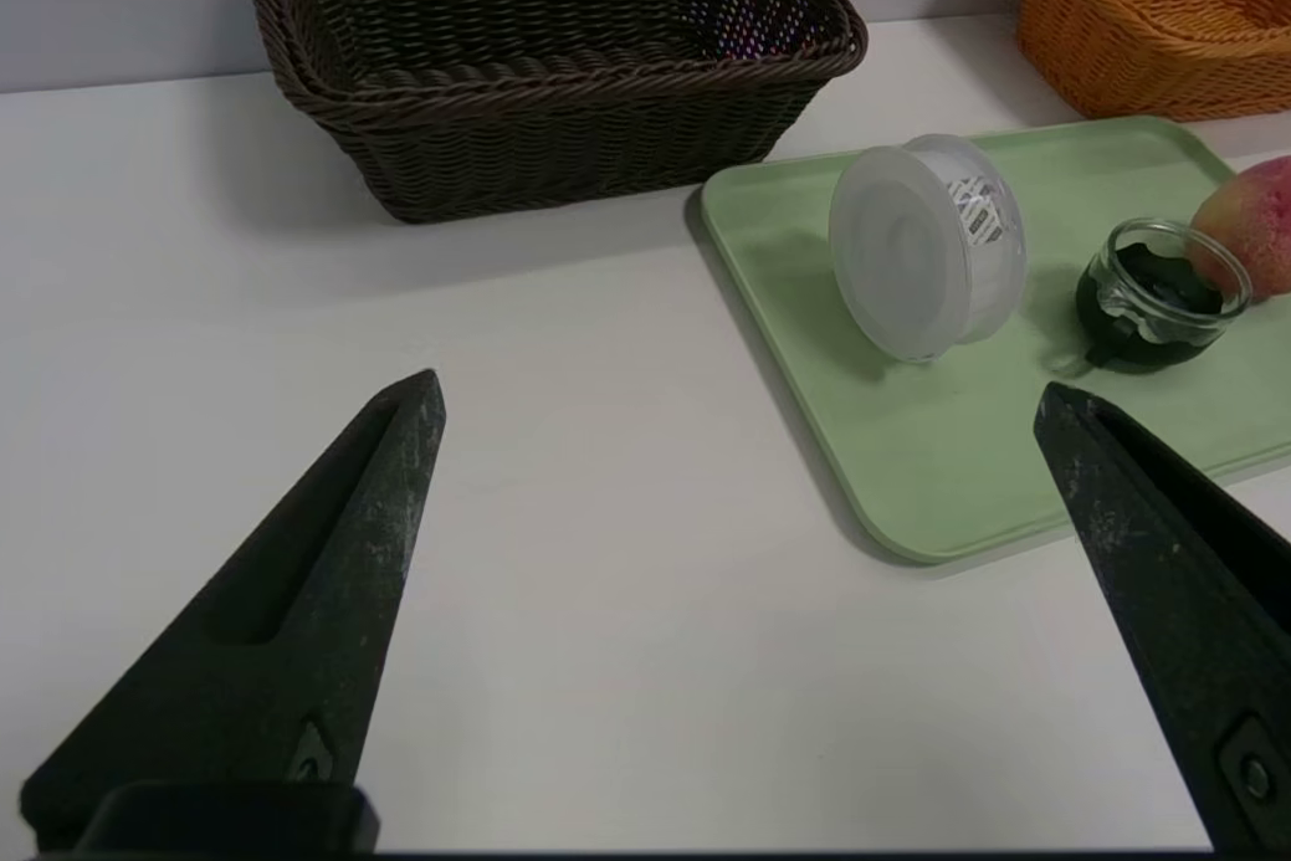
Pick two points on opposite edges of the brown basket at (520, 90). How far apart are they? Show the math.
Actual size ≈ 25.9 cm
Opposite edges: (288, 98), (809, 98)
Apparent size = 809 − 288 = 521 px
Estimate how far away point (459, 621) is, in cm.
32.0
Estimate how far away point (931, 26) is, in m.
0.637
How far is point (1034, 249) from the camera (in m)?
0.487
